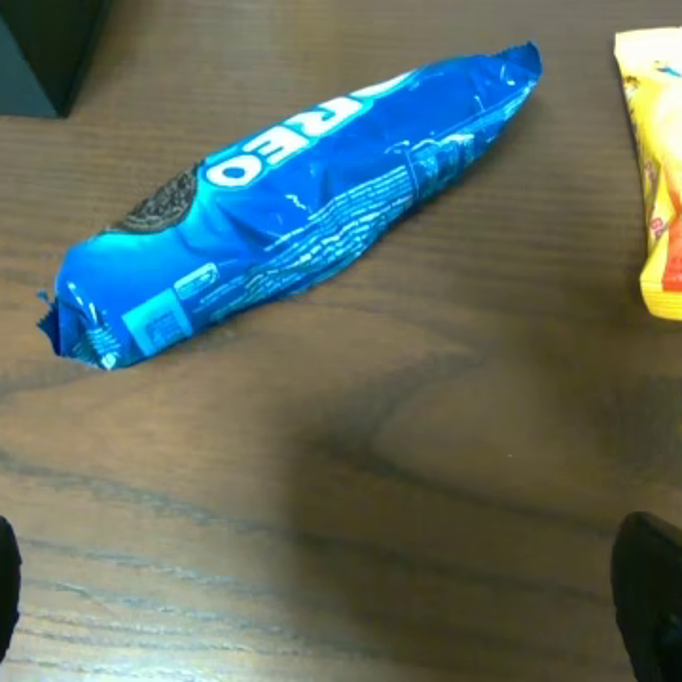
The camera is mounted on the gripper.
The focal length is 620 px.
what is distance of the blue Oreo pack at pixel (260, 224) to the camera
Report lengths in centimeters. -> approx. 19.2cm
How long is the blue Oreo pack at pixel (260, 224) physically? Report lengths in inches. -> approx. 6.9in
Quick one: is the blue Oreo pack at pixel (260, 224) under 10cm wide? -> yes
